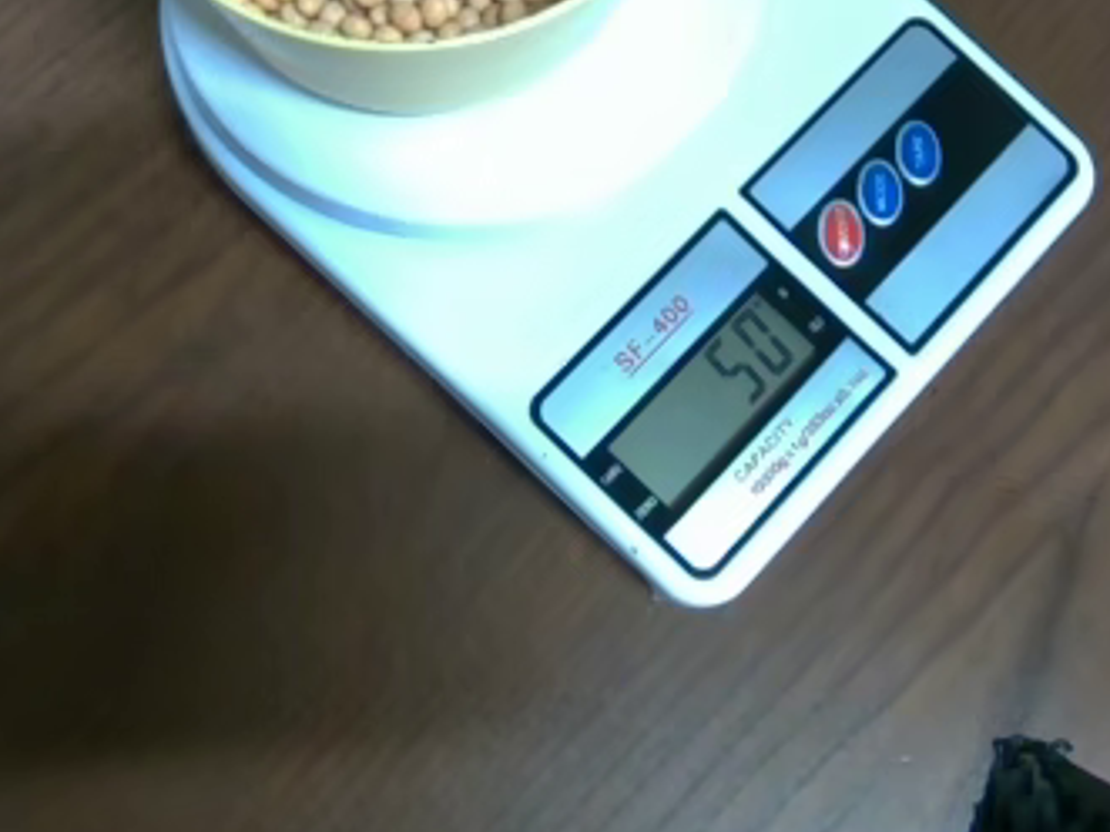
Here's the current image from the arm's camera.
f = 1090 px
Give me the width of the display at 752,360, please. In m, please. roughly 0.019 metres
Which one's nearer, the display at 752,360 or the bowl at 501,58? The bowl is in front.
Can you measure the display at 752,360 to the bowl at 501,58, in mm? That's roughly 90 millimetres.
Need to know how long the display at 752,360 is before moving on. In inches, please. I'd say 2.0 inches.
